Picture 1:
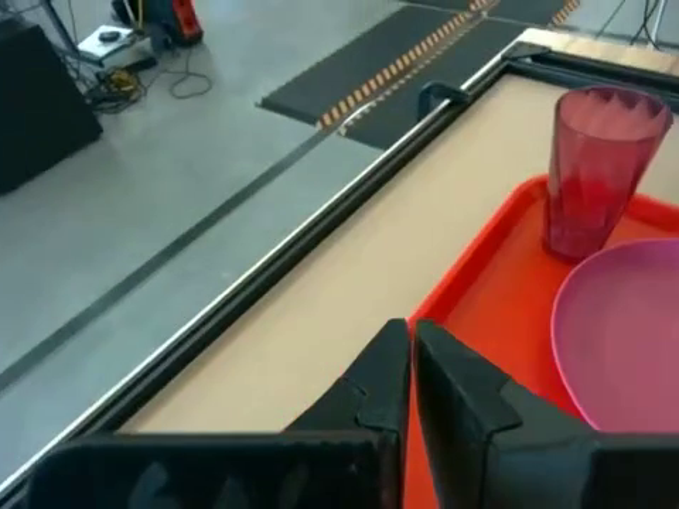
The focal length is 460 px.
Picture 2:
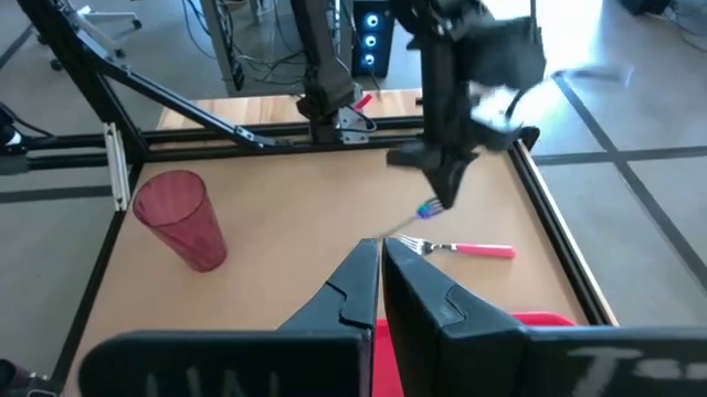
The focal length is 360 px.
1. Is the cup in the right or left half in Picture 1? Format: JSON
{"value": "right"}
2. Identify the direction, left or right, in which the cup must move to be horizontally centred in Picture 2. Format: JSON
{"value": "right"}
